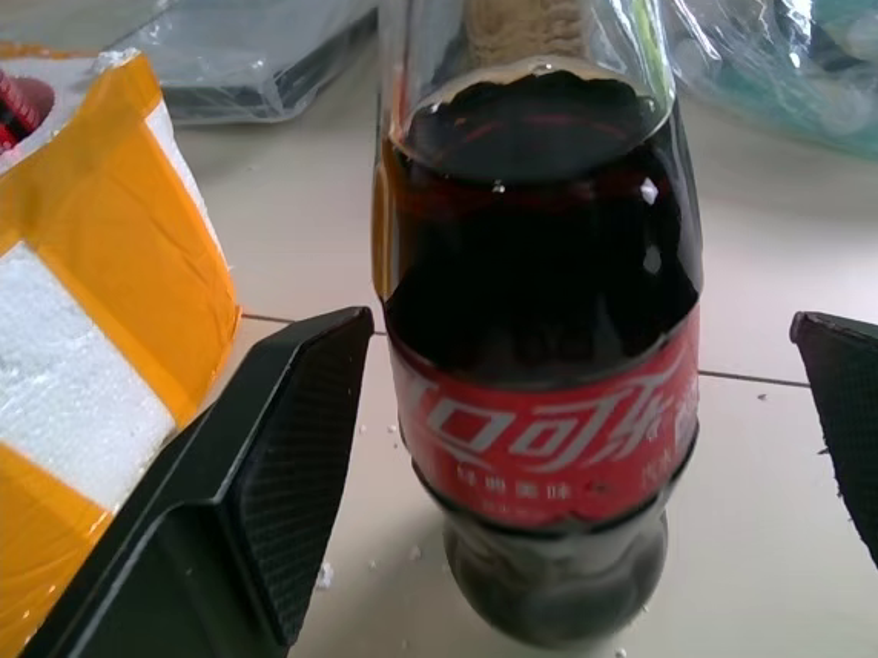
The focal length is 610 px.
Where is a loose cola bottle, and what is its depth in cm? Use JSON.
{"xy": [538, 384], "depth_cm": 7.6}
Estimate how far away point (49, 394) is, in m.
0.143
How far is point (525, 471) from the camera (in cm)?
8.5
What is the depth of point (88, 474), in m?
0.155
